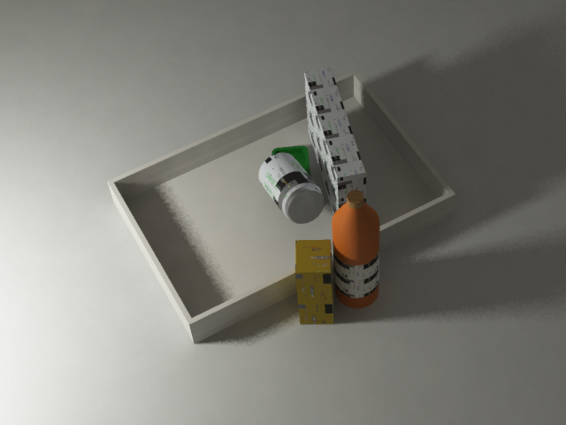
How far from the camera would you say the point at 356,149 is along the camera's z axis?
7.299 feet

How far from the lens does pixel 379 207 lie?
2.38 meters

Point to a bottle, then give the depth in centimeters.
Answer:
[355,251], 208.0 centimeters

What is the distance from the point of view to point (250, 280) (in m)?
2.29

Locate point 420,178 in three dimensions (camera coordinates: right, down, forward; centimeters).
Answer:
(29.2, -7.2, 240.8)

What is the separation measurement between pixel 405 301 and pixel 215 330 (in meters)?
0.38

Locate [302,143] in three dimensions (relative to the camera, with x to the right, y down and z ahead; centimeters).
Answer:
(4.2, -15.0, 249.3)

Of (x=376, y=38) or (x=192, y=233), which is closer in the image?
(x=192, y=233)

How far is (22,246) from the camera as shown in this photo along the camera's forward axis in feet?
7.82

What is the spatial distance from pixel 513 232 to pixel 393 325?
33.0cm

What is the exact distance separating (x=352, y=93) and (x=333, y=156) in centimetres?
37.5

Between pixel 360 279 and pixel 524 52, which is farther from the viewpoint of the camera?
pixel 524 52

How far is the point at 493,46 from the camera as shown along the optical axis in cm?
263.1

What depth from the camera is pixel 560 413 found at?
2.08 m

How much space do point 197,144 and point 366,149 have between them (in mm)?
368

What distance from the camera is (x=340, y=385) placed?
7.041 feet

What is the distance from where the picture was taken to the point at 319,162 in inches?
95.24
